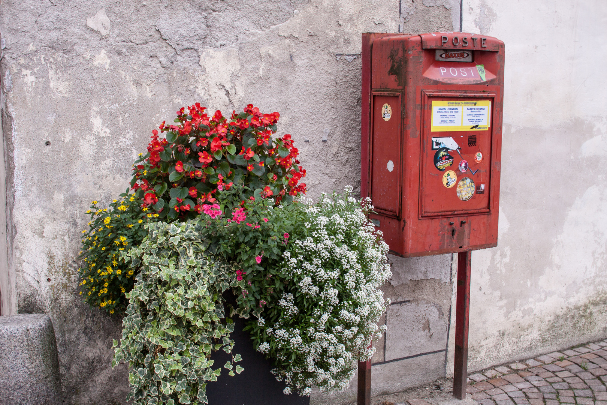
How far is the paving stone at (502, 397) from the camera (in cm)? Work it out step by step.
Edge pixels: (492, 398), (507, 395)
Real size ≈ 10.3 cm
Apparent size = √((507 - 492)² + (398 - 395)²) = 15 px
Focal length ≈ 490 px
Distance from the camera = focal length × real size / apparent size = 490 × 10.3 / 15 = 336.5 cm
